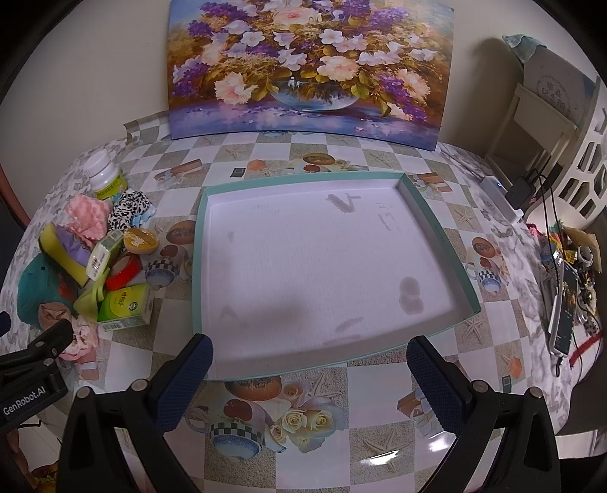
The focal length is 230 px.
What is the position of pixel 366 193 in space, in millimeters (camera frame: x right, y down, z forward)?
(86, -108, 323)

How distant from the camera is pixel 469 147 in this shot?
48.8 cm

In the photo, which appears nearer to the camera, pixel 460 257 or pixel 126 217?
pixel 126 217

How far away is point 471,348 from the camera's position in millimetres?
215

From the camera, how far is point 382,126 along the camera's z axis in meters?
0.401

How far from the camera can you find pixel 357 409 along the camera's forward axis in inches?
7.25

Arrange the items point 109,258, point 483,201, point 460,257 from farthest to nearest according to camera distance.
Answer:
1. point 483,201
2. point 460,257
3. point 109,258

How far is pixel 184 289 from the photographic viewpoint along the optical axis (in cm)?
23.4

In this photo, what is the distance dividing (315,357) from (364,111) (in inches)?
17.54

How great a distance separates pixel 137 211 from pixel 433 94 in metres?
0.583

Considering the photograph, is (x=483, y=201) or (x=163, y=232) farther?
(x=483, y=201)

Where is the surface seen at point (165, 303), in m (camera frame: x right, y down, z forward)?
(-0.159, 0.040, 0.223)

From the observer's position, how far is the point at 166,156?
368mm

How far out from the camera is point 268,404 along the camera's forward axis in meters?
0.182

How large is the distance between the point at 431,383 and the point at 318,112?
1.544ft

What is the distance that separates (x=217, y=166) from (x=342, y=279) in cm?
27.9

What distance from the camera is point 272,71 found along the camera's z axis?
32.3 centimetres

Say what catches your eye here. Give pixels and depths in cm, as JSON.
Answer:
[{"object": "bare tray", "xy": [452, 266], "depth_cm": 25.1}]
